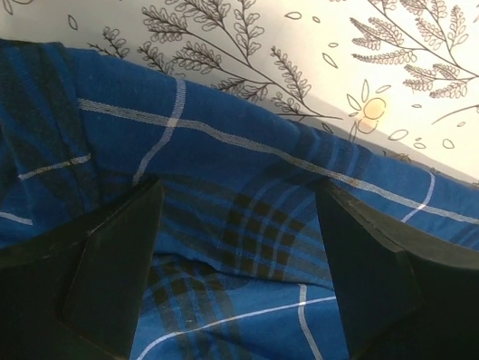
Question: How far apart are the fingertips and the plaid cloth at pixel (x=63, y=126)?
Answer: Around 7.4 cm, I'd say.

